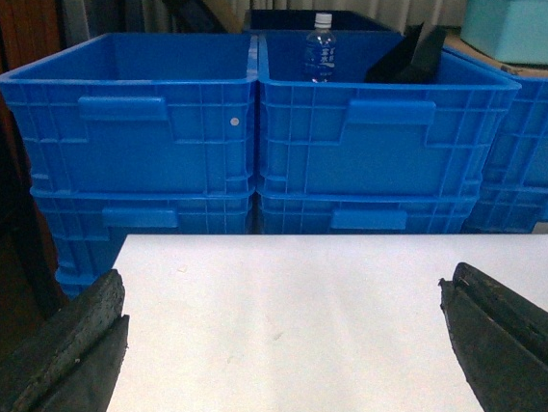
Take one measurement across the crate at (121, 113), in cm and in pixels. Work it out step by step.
Real span ≈ 29.5 cm
Opposite edges: (13, 113), (253, 113)
Span in the image = 253 - 13 = 240 px
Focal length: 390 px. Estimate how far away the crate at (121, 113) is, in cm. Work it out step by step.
Distance from the camera = focal length · real span / span in the image = 390 · 29.5 / 240 = 47.9 cm
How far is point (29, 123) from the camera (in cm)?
48.2
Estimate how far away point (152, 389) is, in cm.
34.7
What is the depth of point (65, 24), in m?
0.762
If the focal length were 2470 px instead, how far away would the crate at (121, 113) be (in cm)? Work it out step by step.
Distance from the camera = focal length · real span / span in the image = 2470 · 29.5 / 240 = 303.6 cm
